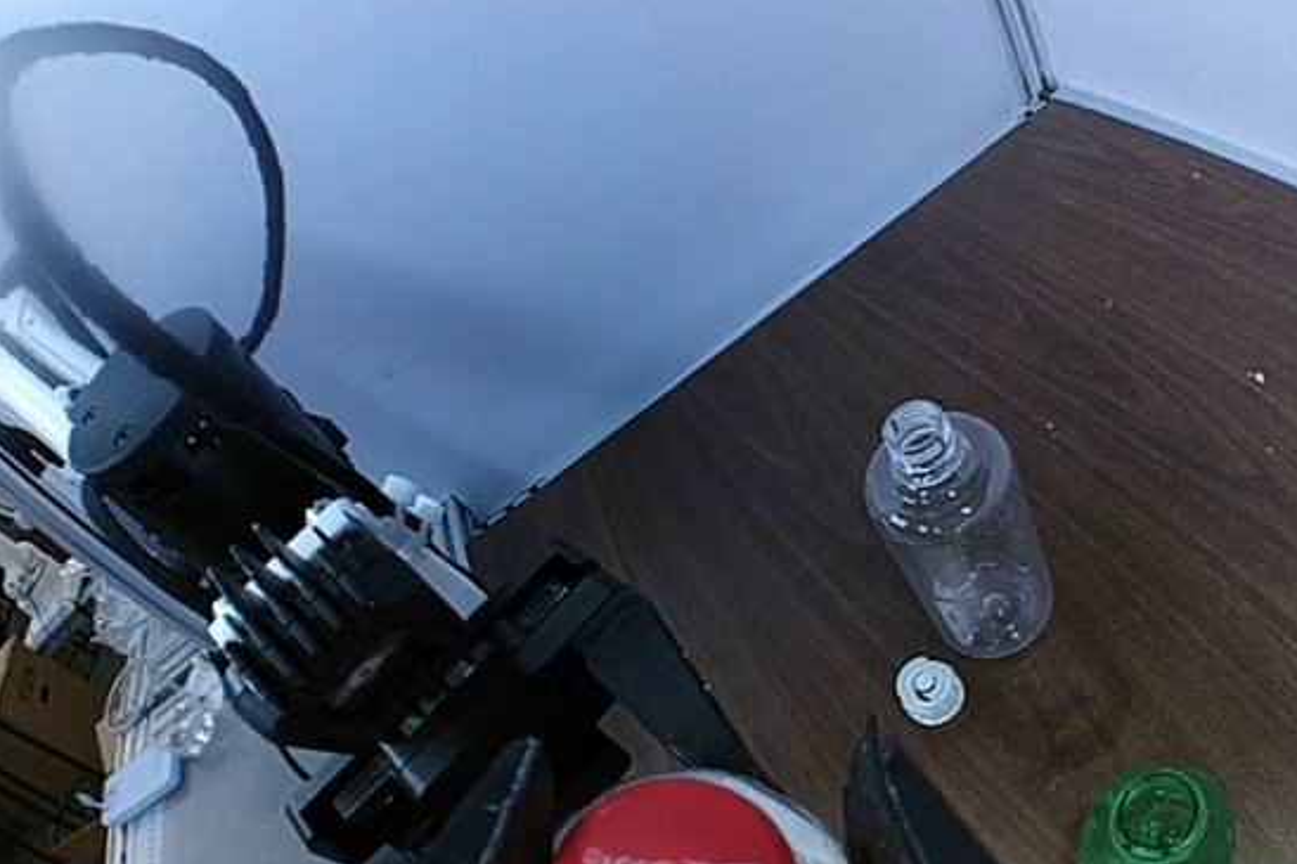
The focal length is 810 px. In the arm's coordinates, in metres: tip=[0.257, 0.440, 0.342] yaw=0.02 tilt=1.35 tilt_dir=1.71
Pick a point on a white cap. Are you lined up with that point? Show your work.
White cap: pixel (931, 687)
Where the gripper would land, going straight down: (701, 781)
Error right in the picture ≈ -0.021 m (as if seen from straight overhead; perspective puts the point's pixel right of the landing spot)
Error up in the picture ≈ 0.150 m
Picture right, in the arm's axes = (cos(yaw), sin(yaw)) = (cos(0.02), sin(0.02)) = (1.000, 0.020)
Picture up, in the arm's axes = (-sin(yaw), cos(yaw)) = (-0.020, 1.000)
Move = error right × picture right + error up × picture up = -0.021 × (1.000, 0.020) + 0.150 × (-0.020, 1.000) = (-0.024, 0.150) m
Target = tip + move = (0.257, 0.440) + (-0.024, 0.150) = (0.233, 0.590) m
Distance to move = √((-0.024)² + 0.150²) = 0.152 m
Lined up (within 0.02 m)? 0.152 ≥ 0.02, so no
